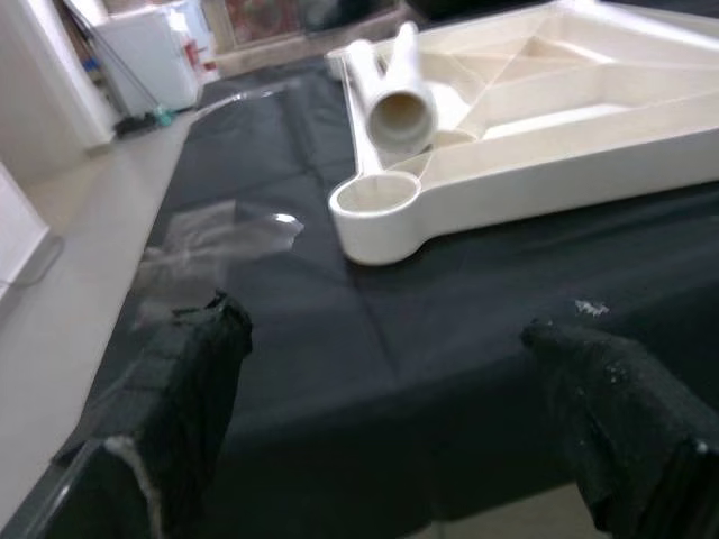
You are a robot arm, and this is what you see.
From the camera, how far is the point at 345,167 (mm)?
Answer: 406mm
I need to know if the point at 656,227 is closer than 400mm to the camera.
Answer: yes
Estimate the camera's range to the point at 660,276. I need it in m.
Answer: 0.220m
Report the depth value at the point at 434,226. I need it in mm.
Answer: 272mm
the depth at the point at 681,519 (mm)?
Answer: 62mm
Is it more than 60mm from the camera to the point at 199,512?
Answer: yes
